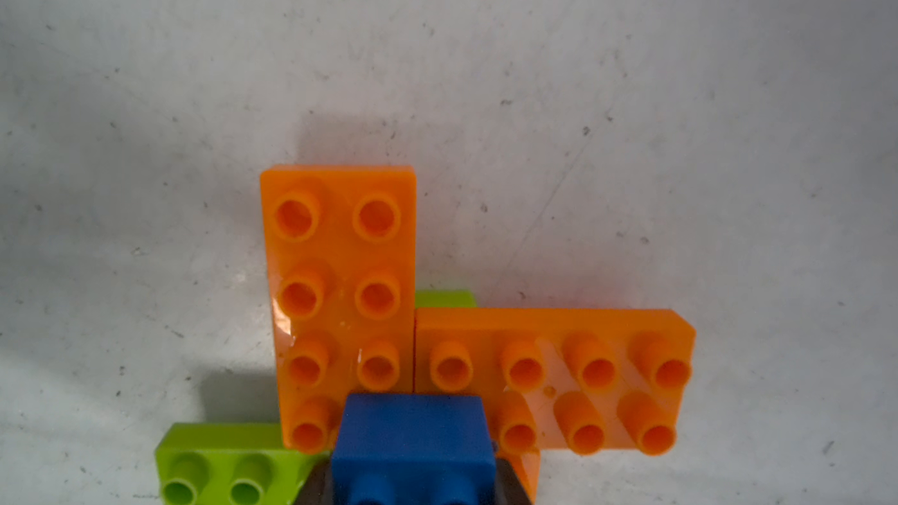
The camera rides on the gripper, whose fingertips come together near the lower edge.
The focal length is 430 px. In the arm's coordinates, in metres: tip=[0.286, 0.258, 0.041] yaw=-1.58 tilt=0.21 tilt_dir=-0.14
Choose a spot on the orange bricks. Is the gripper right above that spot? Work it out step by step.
Orange bricks: pixel (341, 289)
Where the gripper would land: (421, 486)
Error right in the picture ≈ -0.017 m
Error up in the picture ≈ 0.041 m
Picture right, in the arm's axes = (cos(yaw), sin(yaw)) = (cos(-1.58), sin(-1.58)) = (-0.009, -1.000)
Picture up, in the arm's axes = (-sin(yaw), cos(yaw)) = (1.000, -0.009)
Move = error right · picture right + error up · picture up = -0.017 · (-0.009, -1.000) + 0.041 · (1.000, -0.009) = (0.041, 0.017) m
New position = tip + move = (0.286, 0.258) + (0.041, 0.017) = (0.327, 0.275) m
Length of the move = √(0.041² + 0.017²) = 0.044 m
Lined up (within 0.02 m)? 0.044 ≥ 0.02, so no
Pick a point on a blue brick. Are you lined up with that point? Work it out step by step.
Blue brick: pixel (413, 435)
Where the gripper would land: (421, 486)
Error right in the picture ≈ -0.002 m
Error up in the picture ≈ 0.016 m
Picture right, in the arm's axes = (cos(yaw), sin(yaw)) = (cos(-1.58), sin(-1.58)) = (-0.009, -1.000)
Picture up, in the arm's axes = (-sin(yaw), cos(yaw)) = (1.000, -0.009)
Move = error right · picture right + error up · picture up = -0.002 · (-0.009, -1.000) + 0.016 · (1.000, -0.009) = (0.016, 0.002) m
New position = tip + move = (0.286, 0.258) + (0.016, 0.002) = (0.302, 0.260) m
Length of the move = √(0.016² + 0.002²) = 0.016 m
Lined up (within 0.02 m)? 0.016 < 0.02, so yes
